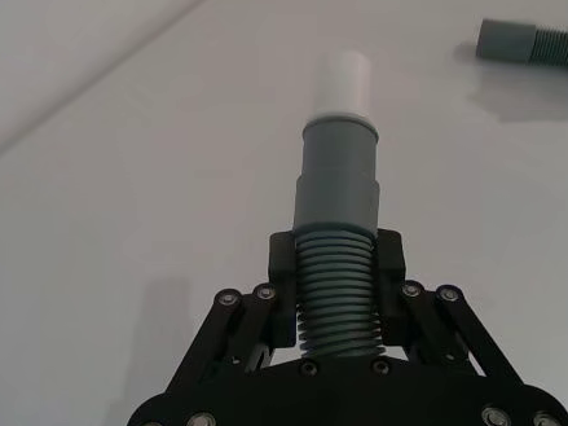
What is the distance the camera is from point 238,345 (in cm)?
13.5

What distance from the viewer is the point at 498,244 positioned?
299 mm

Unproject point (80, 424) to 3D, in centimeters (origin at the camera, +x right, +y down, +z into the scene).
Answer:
(-10.4, 10.8, 27.0)

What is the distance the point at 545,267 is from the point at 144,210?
25.3 cm

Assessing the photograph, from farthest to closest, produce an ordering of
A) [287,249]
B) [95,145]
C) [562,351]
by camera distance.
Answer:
[95,145] > [562,351] > [287,249]

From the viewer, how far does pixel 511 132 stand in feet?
1.160

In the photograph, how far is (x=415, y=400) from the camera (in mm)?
106

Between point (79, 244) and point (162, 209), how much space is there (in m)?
0.055

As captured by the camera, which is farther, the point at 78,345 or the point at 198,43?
the point at 198,43

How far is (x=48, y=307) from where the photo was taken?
0.306 meters

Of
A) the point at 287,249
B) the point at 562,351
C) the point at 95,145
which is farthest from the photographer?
the point at 95,145

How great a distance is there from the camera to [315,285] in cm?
15.5

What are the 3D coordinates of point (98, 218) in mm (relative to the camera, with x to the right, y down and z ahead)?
(-120, 3, 339)

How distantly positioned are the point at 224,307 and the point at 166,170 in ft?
0.741

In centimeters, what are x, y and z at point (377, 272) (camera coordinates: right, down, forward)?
(2.9, 1.8, 15.5)

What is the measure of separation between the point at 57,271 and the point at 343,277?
22.7 centimetres

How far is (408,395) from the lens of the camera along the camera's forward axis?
0.107 meters

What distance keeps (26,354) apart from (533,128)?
0.357 m

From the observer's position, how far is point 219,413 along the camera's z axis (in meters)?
0.105

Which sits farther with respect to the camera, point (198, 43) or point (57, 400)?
point (198, 43)

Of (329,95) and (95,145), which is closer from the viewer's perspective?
(329,95)

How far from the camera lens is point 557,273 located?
0.290m

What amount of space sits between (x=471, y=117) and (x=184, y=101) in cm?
21.6
